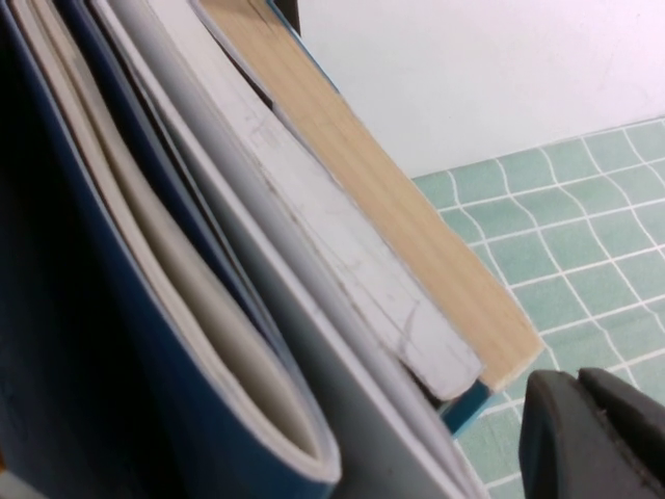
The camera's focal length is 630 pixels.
Which would the camera see as farther away: the grey-white cover at pixel (x=343, y=261) or the pale green gridded tabletop at pixel (x=551, y=251)?
[A] the grey-white cover
[B] the pale green gridded tabletop
=> B
Which would the camera see as farther away: the tan page block at pixel (x=395, y=199) or the surface at (x=549, y=300)?
[A] the tan page block at pixel (x=395, y=199)
[B] the surface at (x=549, y=300)
=> B
Which would the camera see as farther away: the surface at (x=270, y=284) or the surface at (x=552, y=355)?
[A] the surface at (x=270, y=284)
[B] the surface at (x=552, y=355)
=> B
Which would the camera see as farther away: the surface at (x=529, y=216) or the surface at (x=460, y=30)?
[A] the surface at (x=460, y=30)
[B] the surface at (x=529, y=216)
=> B
Which would the camera see as farther away: the surface at (x=536, y=59) or the surface at (x=212, y=57)?
[A] the surface at (x=536, y=59)
[B] the surface at (x=212, y=57)
=> A
Tell me how far it is between the pale green gridded tabletop at pixel (x=551, y=251) and the surface at (x=536, y=59).
[A] 16.0 centimetres
[B] 5.9 centimetres
[C] 9.7 centimetres
=> A
The grey-white cover at pixel (x=343, y=261) to the tan page block at pixel (x=395, y=199), how far?
[A] 4.0 centimetres
[B] 6.9 centimetres
[C] 2.3 centimetres
=> A
